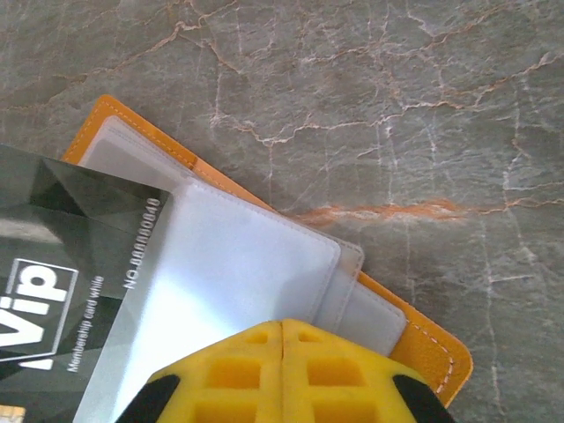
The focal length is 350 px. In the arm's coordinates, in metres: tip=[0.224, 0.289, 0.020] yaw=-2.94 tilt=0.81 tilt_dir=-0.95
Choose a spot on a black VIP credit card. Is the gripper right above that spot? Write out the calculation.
Black VIP credit card: at (63, 255)
Spot straight below the gripper: (296, 336)
Offset right in the image ≈ -0.051 m
Offset up in the image ≈ 0.022 m
Image right, in the arm's axes = (cos(yaw), sin(yaw)) = (cos(-2.94), sin(-2.94)) = (-0.980, -0.200)
Image up, in the arm's axes = (-sin(yaw), cos(yaw)) = (0.200, -0.980)
Move = offset right × image right + offset up × image up = -0.051 × (-0.980, -0.200) + 0.022 × (0.200, -0.980) = (0.054, -0.011) m
Target = tip + move = (0.224, 0.289) + (0.054, -0.011) = (0.278, 0.278) m
Length of the move = √(0.054² + (-0.011)²) = 0.055 m
Lined up (within 0.02 m)? 0.055 ≥ 0.02, so no
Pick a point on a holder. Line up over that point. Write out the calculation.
Holder: at (423, 344)
Spot straight below the gripper: (296, 336)
Offset right in the image ≈ 0.035 m
Offset up in the image ≈ 0.000 m
Image right, in the arm's axes = (cos(yaw), sin(yaw)) = (cos(-2.94), sin(-2.94)) = (-0.980, -0.200)
Image up, in the arm's axes = (-sin(yaw), cos(yaw)) = (0.200, -0.980)
Move = offset right × image right + offset up × image up = 0.035 × (-0.980, -0.200) + 0.000 × (0.200, -0.980) = (-0.034, -0.007) m
Target = tip + move = (0.224, 0.289) + (-0.034, -0.007) = (0.190, 0.282) m
Length of the move = √((-0.034)² + (-0.007)²) = 0.035 m
Lined up before moving (within 0.02 m)? 0.035 ≥ 0.02, so no
